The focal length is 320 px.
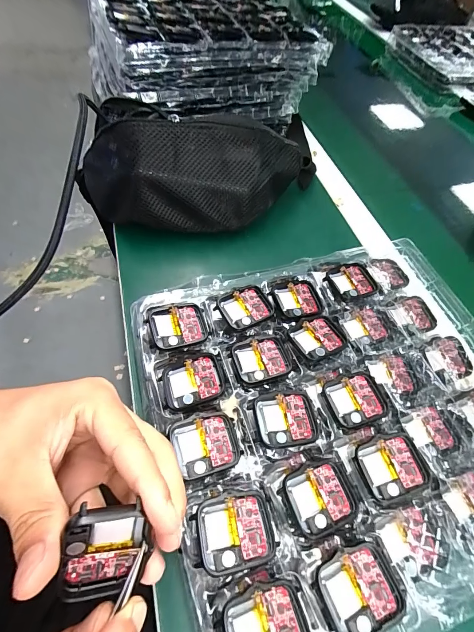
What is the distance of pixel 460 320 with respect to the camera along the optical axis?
29.5 centimetres

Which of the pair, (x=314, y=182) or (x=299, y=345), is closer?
(x=299, y=345)

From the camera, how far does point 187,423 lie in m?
0.220

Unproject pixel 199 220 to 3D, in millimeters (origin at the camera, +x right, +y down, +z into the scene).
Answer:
(-42, -109, 367)

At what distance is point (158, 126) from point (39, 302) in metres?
1.027

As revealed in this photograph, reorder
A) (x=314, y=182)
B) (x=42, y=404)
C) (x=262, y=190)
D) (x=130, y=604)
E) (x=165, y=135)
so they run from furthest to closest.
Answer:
1. (x=314, y=182)
2. (x=262, y=190)
3. (x=165, y=135)
4. (x=42, y=404)
5. (x=130, y=604)

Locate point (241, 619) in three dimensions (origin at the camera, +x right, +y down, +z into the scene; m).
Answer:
(0.002, 0.157, 0.167)

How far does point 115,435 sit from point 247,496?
0.095m

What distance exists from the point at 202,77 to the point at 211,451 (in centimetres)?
44.9

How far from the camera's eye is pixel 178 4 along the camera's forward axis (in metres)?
0.451

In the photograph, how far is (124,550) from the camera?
148 mm

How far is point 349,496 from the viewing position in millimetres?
208

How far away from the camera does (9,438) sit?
159 millimetres

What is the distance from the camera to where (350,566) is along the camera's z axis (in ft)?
0.615

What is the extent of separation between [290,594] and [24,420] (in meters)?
0.170

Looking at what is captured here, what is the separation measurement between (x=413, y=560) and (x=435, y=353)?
0.159m

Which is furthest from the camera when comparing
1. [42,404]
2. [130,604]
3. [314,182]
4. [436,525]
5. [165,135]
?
[314,182]

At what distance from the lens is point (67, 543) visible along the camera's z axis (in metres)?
0.134

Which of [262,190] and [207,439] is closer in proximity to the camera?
[207,439]

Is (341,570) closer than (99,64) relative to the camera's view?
Yes

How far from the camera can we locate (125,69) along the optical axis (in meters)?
0.395

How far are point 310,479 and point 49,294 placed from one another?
3.939ft

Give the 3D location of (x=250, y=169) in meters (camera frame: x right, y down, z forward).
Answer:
(0.015, -0.164, 0.361)
